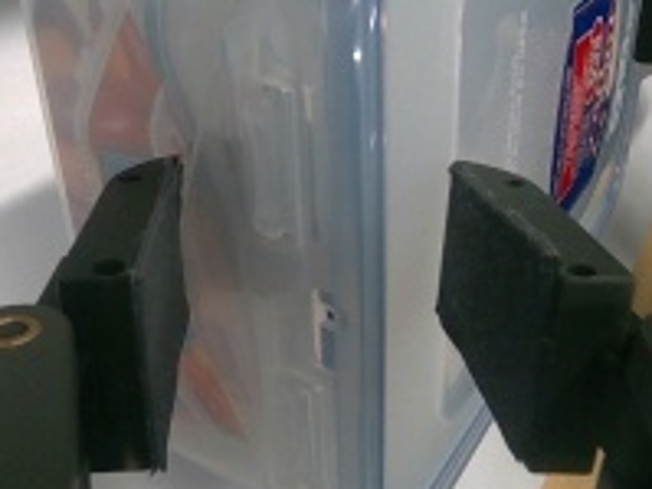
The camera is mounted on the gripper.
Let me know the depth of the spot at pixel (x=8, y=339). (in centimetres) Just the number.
7.4
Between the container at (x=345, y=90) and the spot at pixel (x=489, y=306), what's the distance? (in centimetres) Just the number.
3.6
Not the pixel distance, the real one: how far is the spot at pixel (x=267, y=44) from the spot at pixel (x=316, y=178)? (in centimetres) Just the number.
2.0
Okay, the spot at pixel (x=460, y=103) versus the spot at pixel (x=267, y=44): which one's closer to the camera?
spot at pixel (x=267, y=44)
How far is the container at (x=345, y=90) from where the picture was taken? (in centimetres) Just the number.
9.7
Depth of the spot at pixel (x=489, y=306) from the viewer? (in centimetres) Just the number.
10.0
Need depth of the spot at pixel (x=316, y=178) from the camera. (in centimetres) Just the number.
10.4
